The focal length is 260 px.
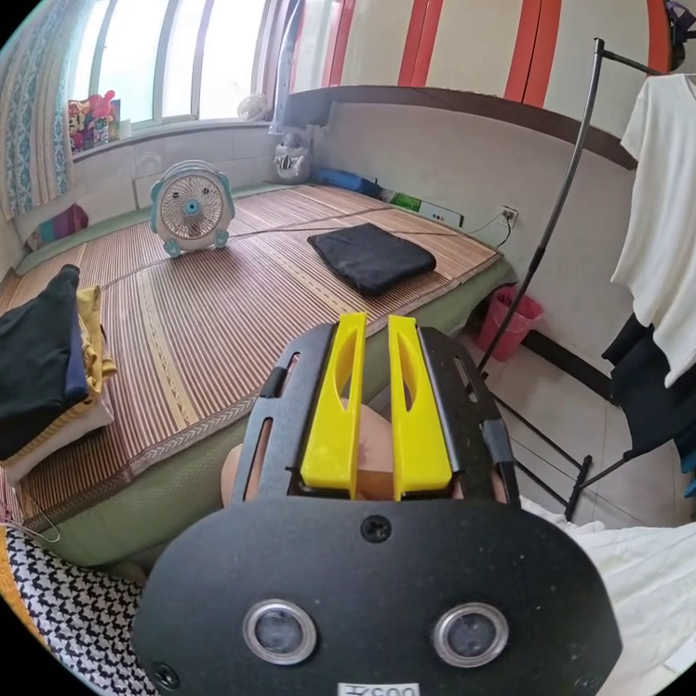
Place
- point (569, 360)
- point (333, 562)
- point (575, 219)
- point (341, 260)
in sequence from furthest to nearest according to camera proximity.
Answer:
point (569, 360), point (575, 219), point (341, 260), point (333, 562)

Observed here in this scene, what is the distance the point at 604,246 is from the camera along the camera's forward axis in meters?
0.999

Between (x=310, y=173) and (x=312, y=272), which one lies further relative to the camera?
(x=310, y=173)

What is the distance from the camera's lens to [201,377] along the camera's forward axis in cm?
58.0

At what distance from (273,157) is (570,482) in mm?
3250

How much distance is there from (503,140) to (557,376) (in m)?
1.667

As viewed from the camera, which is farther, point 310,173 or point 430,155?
point 310,173

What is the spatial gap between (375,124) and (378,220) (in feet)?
3.520

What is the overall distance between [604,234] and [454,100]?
1172 mm

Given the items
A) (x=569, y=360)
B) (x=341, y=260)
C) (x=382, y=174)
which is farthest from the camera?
(x=382, y=174)

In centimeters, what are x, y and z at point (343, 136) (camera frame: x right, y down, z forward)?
(-9.1, -184.4, 184.9)

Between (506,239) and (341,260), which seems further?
(506,239)

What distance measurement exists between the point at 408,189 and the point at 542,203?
3.240ft

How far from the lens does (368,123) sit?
5.409ft

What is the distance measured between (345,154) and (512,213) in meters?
1.512

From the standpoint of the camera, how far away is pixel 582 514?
0.823m

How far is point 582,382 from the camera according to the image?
4.770 ft

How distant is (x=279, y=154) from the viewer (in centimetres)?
187.0

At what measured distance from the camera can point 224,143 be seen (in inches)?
65.01

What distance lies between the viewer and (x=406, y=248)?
3.289 feet

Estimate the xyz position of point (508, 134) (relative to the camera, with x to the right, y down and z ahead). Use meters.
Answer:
(0.949, -1.308, 1.067)

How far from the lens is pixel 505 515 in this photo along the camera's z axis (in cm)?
4.7

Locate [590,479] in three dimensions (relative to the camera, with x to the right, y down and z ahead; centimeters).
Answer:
(115.7, 68.5, 83.9)
